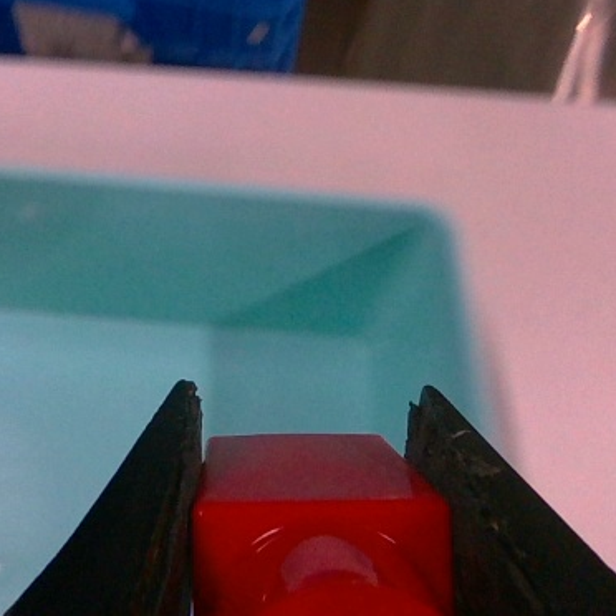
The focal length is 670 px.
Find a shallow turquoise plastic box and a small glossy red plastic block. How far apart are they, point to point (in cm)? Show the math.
Shallow turquoise plastic box: at (17, 313), depth ≈ 31.9 cm
Small glossy red plastic block: at (315, 524), depth ≈ 7.7 cm
Difference across the image ≈ 11.5 cm
Depth difference = 31.9 - 7.7 = 24.2 cm
Straight-line distance = √(difference across the image² + depth difference²) = √(11.5² + 24.2²) = 26.8 cm
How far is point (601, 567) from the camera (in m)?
0.065
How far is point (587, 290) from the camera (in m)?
0.356
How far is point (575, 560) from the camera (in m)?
0.065
